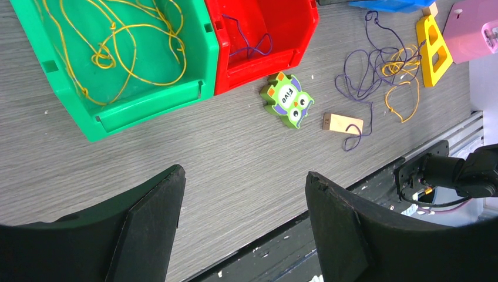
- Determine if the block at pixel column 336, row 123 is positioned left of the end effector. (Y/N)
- N.
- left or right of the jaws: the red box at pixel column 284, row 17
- Right.
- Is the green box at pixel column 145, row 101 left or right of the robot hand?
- Left.
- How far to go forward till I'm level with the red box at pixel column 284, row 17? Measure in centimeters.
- 21.5 centimeters.
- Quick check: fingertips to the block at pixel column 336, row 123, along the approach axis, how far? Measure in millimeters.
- 183 millimeters.
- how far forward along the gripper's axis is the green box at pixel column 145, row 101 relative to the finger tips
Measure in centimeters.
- 8.5 centimeters.
